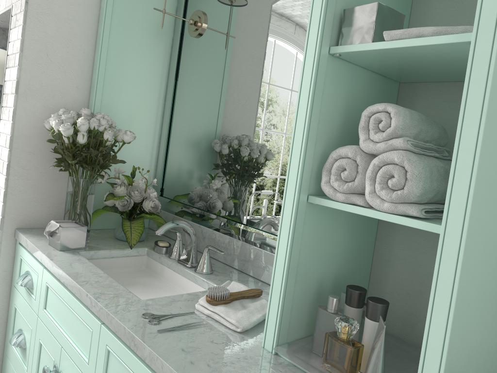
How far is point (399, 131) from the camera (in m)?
1.092
